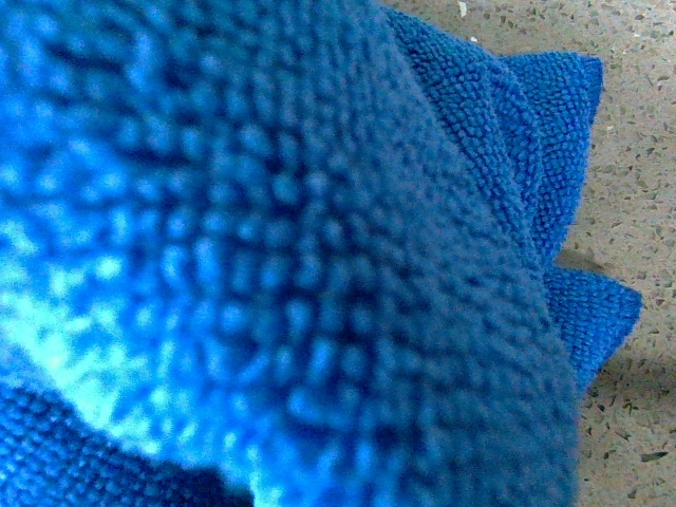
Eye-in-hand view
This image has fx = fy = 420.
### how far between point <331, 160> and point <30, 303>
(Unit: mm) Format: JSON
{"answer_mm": 37}

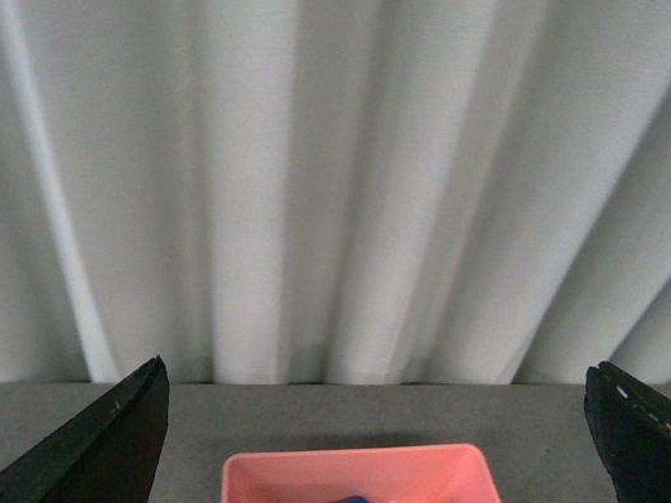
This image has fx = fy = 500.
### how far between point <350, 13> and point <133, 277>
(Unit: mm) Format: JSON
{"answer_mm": 331}

